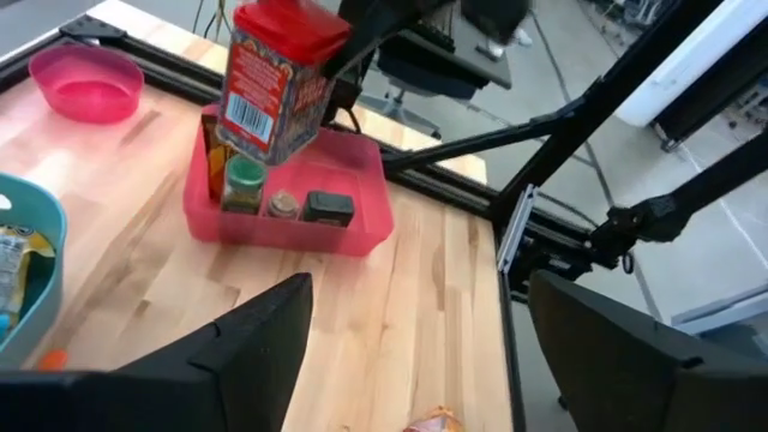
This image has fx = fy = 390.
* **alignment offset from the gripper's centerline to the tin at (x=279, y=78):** left by 6.7 cm, then up by 5.6 cm
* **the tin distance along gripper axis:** 11.8 cm
